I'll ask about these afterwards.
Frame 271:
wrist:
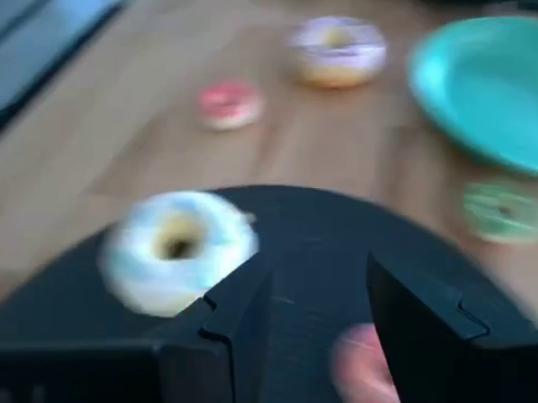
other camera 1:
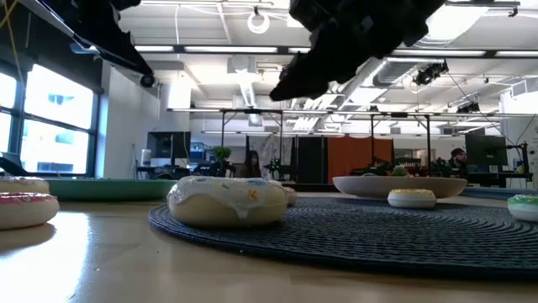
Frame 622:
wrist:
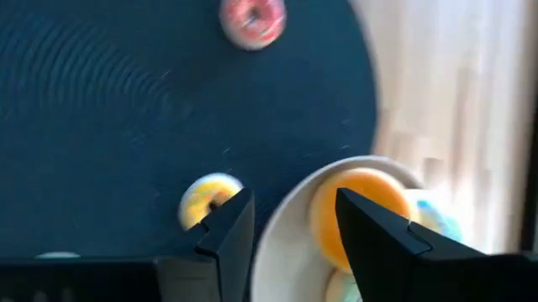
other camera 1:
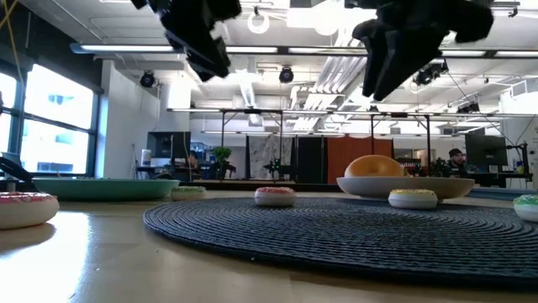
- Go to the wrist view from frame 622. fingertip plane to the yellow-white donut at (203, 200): 8 centimetres
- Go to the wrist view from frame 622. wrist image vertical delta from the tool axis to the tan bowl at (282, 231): 8 centimetres down
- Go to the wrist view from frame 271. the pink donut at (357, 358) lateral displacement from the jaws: 2 centimetres to the right
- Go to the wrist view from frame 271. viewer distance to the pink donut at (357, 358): 17 centimetres
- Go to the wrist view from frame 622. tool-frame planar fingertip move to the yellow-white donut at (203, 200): 6 centimetres to the left; 5 centimetres down
